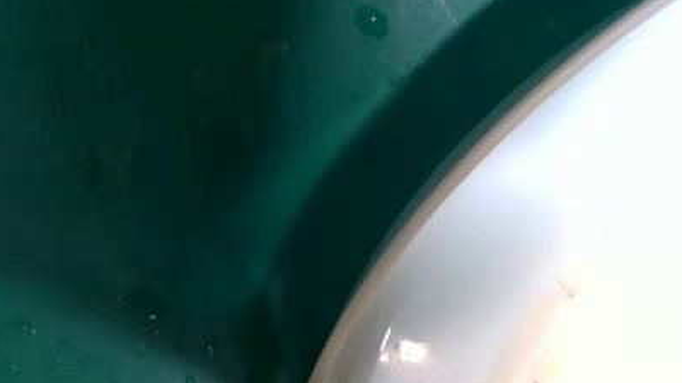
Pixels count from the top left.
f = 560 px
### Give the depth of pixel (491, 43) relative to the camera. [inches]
~3.2 inches.

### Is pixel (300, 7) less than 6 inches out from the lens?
Yes.

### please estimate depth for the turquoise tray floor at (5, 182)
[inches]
~3.1 inches.

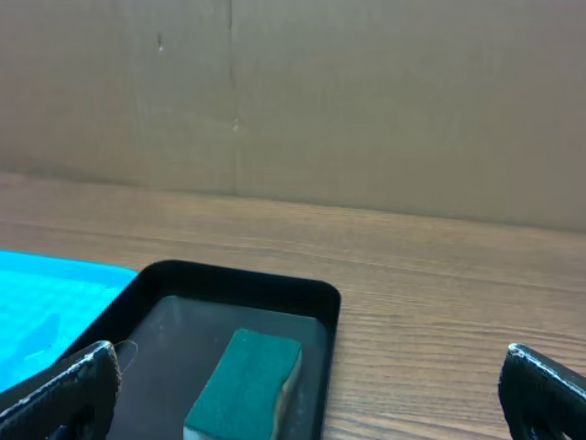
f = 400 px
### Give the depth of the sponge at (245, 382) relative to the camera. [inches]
~10.9 inches.

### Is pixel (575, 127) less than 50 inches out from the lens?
Yes.

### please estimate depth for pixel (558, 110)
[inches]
~20.8 inches.

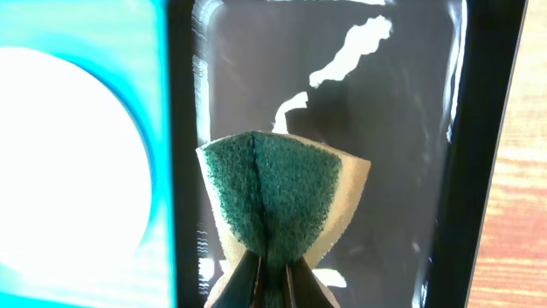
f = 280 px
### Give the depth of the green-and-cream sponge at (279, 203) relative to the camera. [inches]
~3.4 inches.

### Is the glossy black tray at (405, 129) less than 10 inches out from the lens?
Yes.

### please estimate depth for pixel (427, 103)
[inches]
~7.3 inches.

